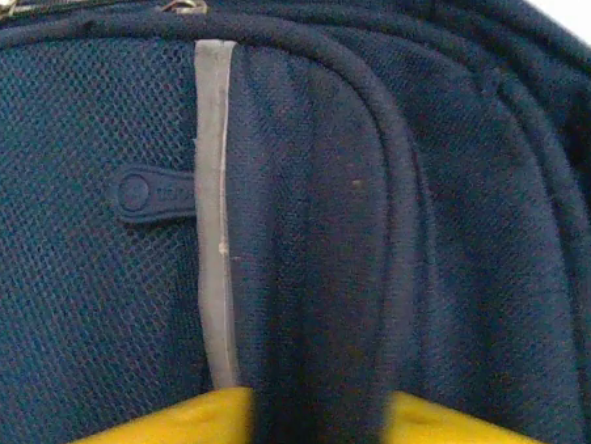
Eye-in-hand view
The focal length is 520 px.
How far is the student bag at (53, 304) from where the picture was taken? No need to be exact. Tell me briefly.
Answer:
It's 12 centimetres away.
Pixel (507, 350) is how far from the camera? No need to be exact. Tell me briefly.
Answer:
Maybe 9 centimetres.
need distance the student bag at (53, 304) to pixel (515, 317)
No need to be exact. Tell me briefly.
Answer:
approx 10 centimetres
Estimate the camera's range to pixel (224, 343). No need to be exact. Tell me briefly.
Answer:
The camera is 10 centimetres from pixel (224, 343).
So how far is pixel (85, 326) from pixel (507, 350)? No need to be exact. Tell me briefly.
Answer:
That's roughly 9 centimetres.
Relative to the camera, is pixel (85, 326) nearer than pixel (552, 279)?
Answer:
no
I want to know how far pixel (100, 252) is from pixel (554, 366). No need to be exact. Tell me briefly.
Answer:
Straight line: 9 centimetres.
